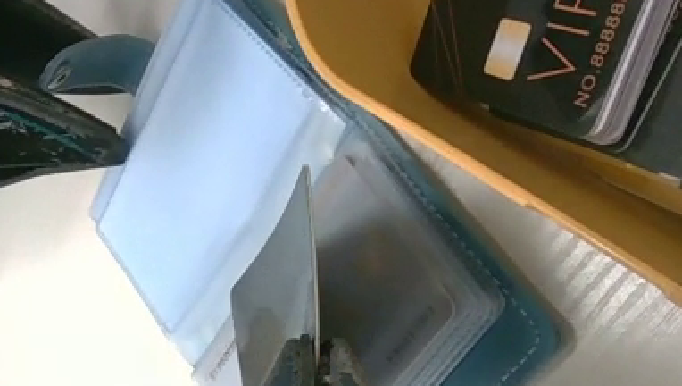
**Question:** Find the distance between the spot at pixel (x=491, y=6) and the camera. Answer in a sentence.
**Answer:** The spot at pixel (x=491, y=6) appears at a camera distance of 0.159 m.

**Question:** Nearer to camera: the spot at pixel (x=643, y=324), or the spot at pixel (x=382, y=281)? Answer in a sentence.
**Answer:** Checking the spot at pixel (x=643, y=324) against the spot at pixel (x=382, y=281), the one with less depth is the spot at pixel (x=643, y=324).

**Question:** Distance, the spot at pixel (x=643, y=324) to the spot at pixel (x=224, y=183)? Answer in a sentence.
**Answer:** In the real scene, the spot at pixel (x=643, y=324) and the spot at pixel (x=224, y=183) are separated by 0.126 m, point to point.

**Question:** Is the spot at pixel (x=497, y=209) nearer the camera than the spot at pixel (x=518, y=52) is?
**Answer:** nope

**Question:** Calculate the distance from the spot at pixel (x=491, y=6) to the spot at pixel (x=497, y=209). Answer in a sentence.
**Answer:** The spot at pixel (x=491, y=6) and the spot at pixel (x=497, y=209) sit about 0.044 m from each other.

